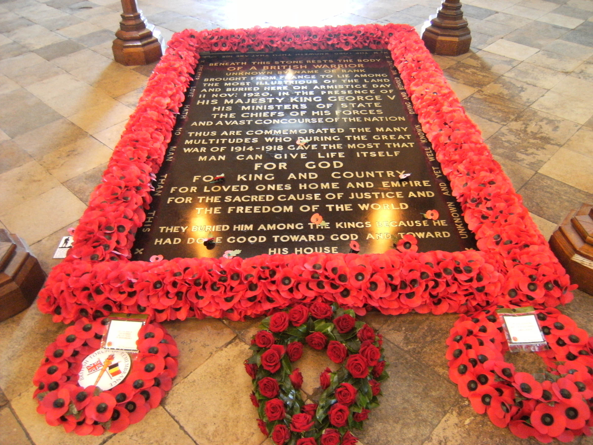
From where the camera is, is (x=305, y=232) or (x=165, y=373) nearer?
(x=165, y=373)

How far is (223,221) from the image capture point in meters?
3.04

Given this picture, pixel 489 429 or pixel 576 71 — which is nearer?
pixel 489 429

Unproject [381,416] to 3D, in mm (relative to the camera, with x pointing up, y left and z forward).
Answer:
(-968, -424, 2121)

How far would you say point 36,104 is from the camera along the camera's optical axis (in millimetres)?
4875

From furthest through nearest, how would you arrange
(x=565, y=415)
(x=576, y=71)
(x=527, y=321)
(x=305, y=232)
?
(x=576, y=71) > (x=305, y=232) > (x=527, y=321) > (x=565, y=415)

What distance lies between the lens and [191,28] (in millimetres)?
6516

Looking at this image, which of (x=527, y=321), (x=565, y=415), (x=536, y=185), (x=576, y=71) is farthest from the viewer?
(x=576, y=71)

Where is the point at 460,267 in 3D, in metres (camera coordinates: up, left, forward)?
(-0.26, -0.96, 2.49)

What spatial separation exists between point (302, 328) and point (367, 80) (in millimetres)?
3321

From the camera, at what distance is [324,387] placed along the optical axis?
214cm

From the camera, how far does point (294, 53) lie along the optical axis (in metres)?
5.34

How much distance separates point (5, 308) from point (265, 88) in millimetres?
3175

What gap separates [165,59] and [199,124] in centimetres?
132

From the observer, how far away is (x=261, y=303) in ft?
8.16

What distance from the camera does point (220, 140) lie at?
3812 millimetres

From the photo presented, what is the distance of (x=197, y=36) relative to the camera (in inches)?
208

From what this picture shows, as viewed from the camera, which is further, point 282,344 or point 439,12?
point 439,12

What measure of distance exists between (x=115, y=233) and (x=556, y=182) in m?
3.52

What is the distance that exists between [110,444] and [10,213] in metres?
2.27

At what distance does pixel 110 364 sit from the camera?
2270 millimetres

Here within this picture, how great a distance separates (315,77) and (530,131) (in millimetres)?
2326

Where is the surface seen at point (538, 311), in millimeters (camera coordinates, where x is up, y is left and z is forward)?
(-502, -1373, 2414)
